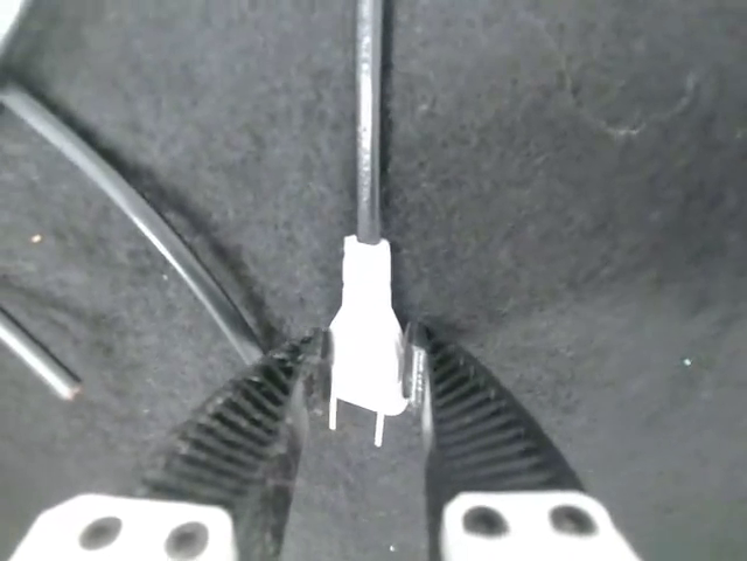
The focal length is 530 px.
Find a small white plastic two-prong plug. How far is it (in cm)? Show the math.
Position in the image: (367, 332)
Edge pixels: (331, 340), (401, 341)
Size in the image = √((401 − 331)² + (341 − 340)²) = 70 px
Physical size ≈ 1.6 cm
Depth = focal length × physical size ÷ size in the image = 530 × 1.6 ÷ 70 = 12.1 cm
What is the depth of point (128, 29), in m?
0.093
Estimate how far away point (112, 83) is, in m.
0.097
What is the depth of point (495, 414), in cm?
9.8
